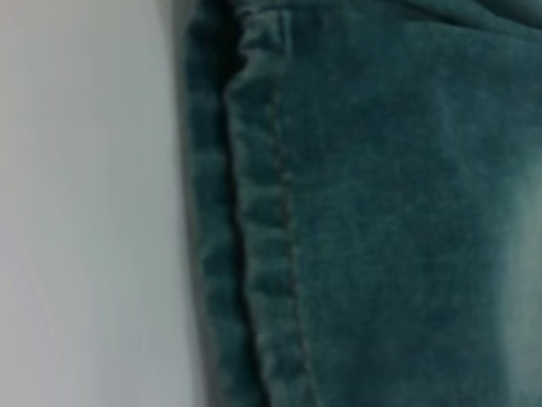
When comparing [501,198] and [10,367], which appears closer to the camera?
[10,367]

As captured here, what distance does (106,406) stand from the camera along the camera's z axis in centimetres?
16.4

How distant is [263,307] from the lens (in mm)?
192

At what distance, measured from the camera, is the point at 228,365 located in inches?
7.29

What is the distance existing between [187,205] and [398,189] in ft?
0.216

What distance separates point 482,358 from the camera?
0.227 m

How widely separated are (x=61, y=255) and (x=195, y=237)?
0.116ft

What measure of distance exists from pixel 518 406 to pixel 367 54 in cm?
12.2

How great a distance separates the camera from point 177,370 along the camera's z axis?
0.177 m

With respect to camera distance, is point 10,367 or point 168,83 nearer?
point 10,367

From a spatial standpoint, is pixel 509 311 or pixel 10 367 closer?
pixel 10 367

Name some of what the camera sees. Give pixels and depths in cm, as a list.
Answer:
- leg hem (255,254): 19.3 cm

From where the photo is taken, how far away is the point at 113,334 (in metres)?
0.168

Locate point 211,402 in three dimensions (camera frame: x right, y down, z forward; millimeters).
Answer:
(-14, 47, 182)

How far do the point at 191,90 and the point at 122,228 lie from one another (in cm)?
4.1

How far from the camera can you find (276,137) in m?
0.206

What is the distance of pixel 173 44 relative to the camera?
0.195 m

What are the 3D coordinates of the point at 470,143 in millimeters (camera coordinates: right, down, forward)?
(60, -18, 242)
